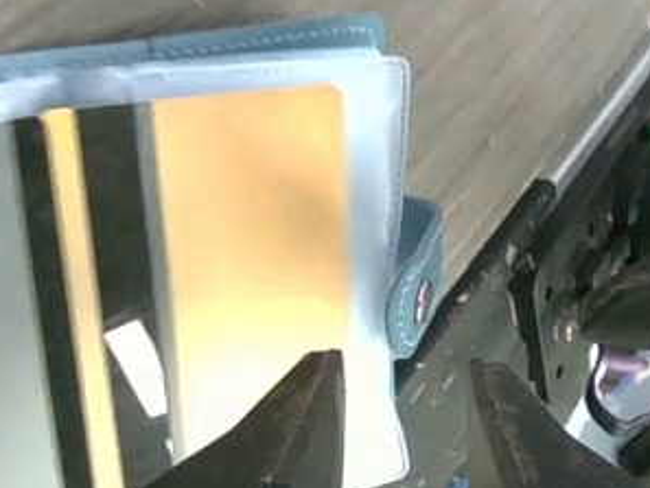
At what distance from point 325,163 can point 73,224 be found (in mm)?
47

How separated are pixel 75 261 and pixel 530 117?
0.653ft

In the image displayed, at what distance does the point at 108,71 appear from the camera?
162 mm

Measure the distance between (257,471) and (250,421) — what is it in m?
0.018

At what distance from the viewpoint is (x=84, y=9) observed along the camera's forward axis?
0.549 feet

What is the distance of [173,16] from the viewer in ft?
0.602

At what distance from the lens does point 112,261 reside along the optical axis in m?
0.165

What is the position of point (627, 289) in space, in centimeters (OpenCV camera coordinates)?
(4.5, 0.7, 13.8)

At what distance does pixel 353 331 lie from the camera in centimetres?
19.1

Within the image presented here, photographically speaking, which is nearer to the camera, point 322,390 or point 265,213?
point 322,390

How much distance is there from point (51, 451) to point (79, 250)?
3.5 centimetres

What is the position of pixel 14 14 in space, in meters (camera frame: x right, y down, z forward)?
(-0.049, -0.037, 0.157)

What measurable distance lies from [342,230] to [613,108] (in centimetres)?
23.3

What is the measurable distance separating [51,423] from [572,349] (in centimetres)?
25.2

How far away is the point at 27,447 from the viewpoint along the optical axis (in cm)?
15.9

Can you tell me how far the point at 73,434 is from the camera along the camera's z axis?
166 mm

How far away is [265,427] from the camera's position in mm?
111

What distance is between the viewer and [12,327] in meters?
0.153

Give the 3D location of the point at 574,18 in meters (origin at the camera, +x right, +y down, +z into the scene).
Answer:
(0.090, -0.081, 0.333)
